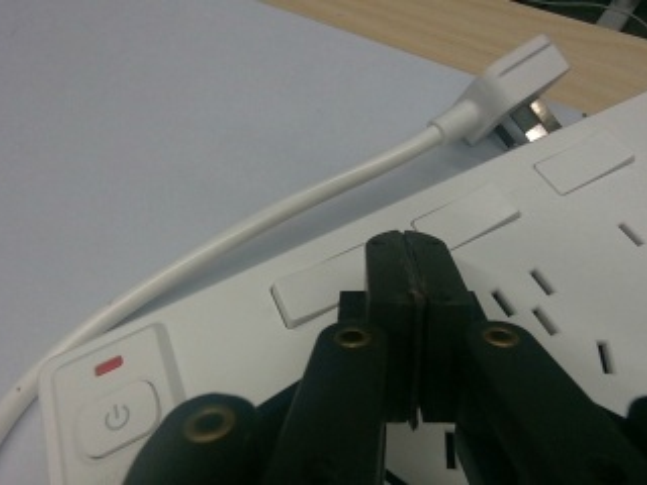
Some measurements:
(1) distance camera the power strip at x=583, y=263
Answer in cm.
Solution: 11.2 centimeters.
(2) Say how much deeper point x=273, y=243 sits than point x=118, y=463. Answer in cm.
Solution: 5.8 centimeters.
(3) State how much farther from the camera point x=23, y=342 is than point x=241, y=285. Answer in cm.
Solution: 2.8 centimeters.
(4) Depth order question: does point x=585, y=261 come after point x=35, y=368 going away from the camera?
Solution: No.
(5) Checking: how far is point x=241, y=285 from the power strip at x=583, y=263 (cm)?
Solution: 9.3 centimeters.
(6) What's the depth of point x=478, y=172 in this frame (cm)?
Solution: 13.2 centimeters.
